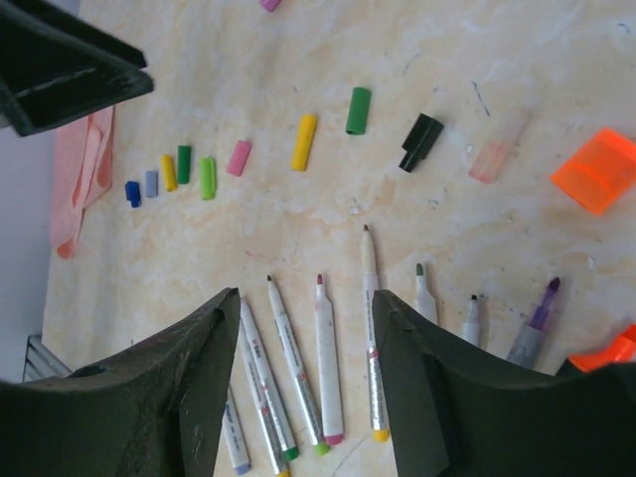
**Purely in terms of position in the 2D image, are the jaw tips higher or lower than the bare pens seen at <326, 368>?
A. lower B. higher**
B

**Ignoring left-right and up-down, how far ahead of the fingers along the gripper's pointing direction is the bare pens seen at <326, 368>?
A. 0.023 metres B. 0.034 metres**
A

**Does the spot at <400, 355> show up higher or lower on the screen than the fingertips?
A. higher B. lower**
B

